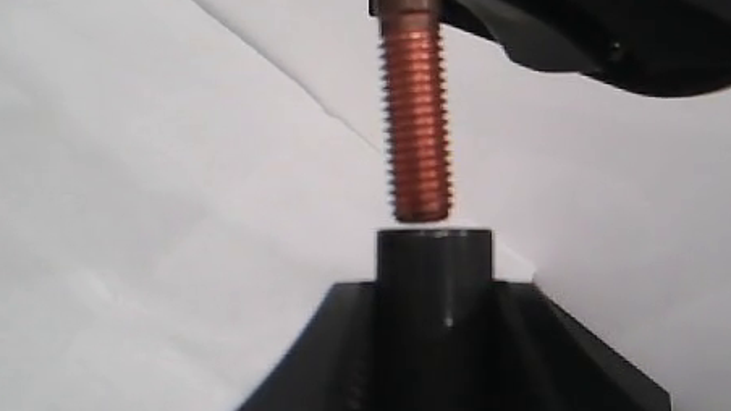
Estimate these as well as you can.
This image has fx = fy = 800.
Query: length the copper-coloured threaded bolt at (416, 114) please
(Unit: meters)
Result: I'd put the copper-coloured threaded bolt at (416, 114) at 0.028 meters.
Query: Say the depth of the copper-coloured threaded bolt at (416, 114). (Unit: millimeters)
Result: Close to 109 millimeters.
